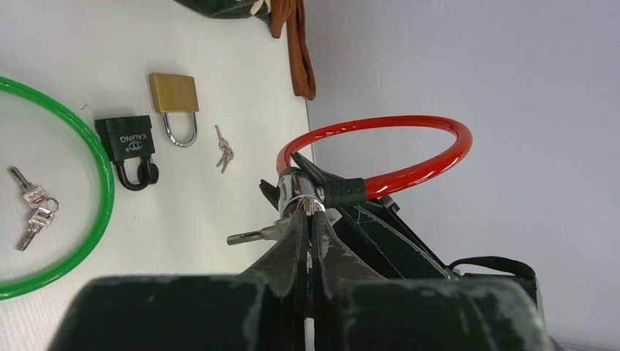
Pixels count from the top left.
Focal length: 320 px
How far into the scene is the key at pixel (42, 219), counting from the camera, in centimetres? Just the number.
30.1
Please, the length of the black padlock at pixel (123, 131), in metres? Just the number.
0.086
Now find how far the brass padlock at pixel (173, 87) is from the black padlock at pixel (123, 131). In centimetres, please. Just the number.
10.5
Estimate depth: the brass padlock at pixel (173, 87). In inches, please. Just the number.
16.8
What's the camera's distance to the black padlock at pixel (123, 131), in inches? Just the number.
13.9
